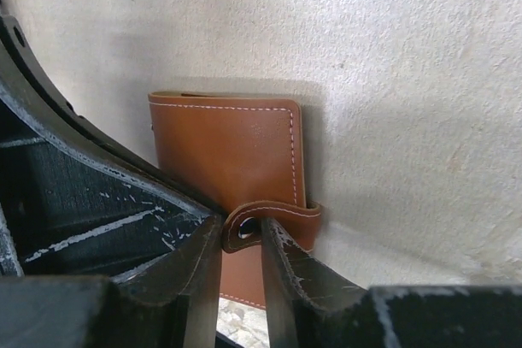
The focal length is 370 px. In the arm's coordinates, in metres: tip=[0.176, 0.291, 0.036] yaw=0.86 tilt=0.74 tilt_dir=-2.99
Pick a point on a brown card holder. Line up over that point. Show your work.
Brown card holder: at (227, 138)
Spot straight below the gripper: (248, 223)
Gap right in the image ≈ -0.015 m
Gap up in the image ≈ 0.032 m
Image right, in the arm's axes = (cos(yaw), sin(yaw)) = (cos(0.86), sin(0.86)) = (0.652, 0.758)
Image up, in the arm's axes = (-sin(yaw), cos(yaw)) = (-0.758, 0.652)
Move = gap right * image right + gap up * image up = -0.015 * (0.652, 0.758) + 0.032 * (-0.758, 0.652) = (-0.034, 0.009) m
Goal = tip + move = (0.176, 0.291) + (-0.034, 0.009) = (0.142, 0.300) m
Length of the move = sqrt((-0.034)^2 + 0.009^2) = 0.035 m
Already lined up (within 0.02 m)? 0.035 >= 0.02, so no
